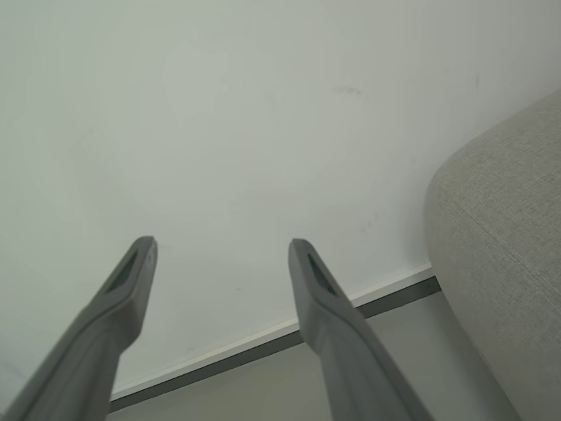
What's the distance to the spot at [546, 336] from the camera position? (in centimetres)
roughly 25.3 centimetres

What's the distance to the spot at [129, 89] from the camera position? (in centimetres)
roughly 49.7 centimetres

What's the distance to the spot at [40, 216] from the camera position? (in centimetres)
roughly 58.2 centimetres

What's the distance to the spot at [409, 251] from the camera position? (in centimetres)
roughly 66.0 centimetres

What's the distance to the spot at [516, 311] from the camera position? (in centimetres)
roughly 28.4 centimetres

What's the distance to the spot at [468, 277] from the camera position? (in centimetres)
roughly 35.2 centimetres

